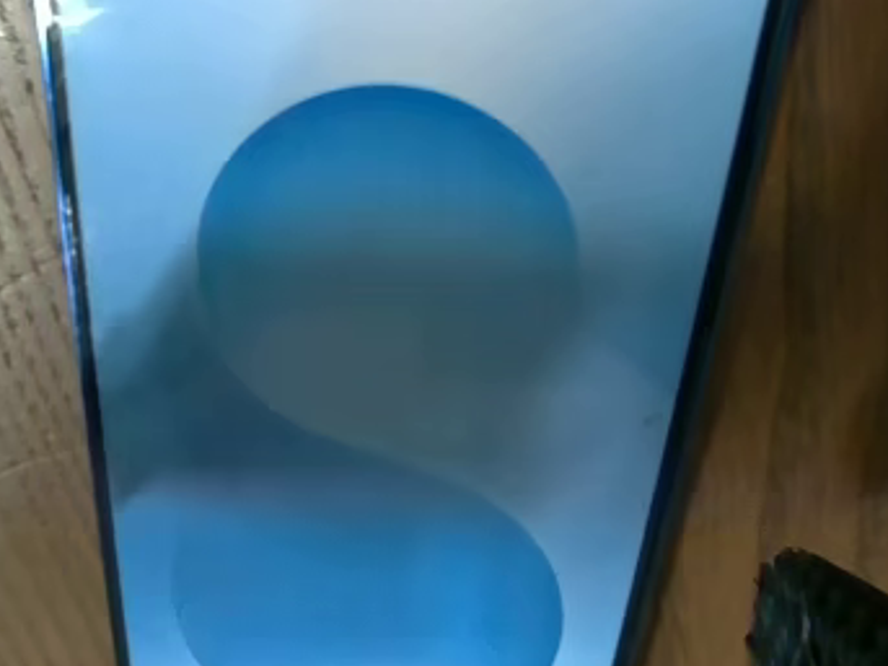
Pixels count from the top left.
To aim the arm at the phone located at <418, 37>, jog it 0.7 cm right and 5.8 cm up.
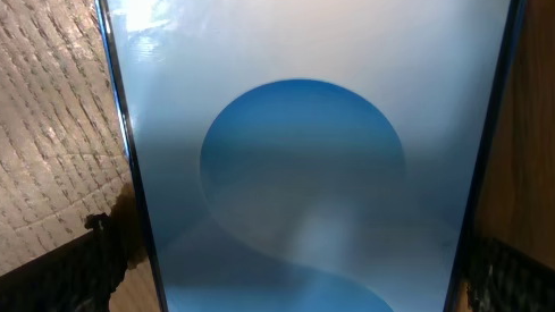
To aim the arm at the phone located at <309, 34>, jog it 0.4 cm right and 5.7 cm up.
